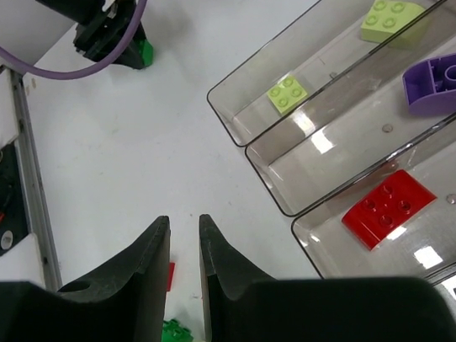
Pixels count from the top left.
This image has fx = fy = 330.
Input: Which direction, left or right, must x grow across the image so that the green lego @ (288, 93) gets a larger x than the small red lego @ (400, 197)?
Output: left
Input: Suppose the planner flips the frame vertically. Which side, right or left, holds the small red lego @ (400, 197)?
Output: right
